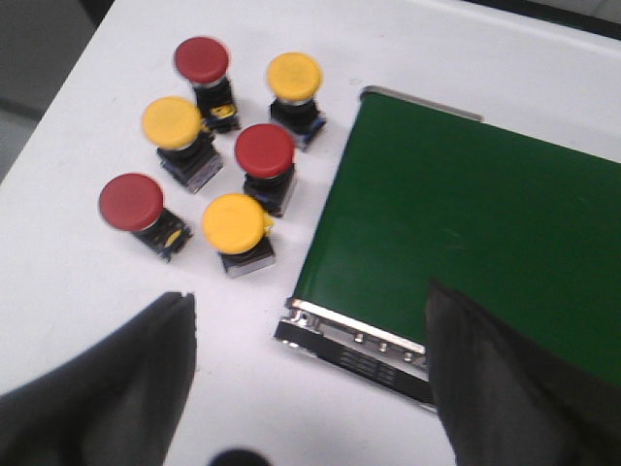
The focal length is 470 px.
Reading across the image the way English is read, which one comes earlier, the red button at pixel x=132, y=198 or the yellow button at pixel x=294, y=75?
the red button

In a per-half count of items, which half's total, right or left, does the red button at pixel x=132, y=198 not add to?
right

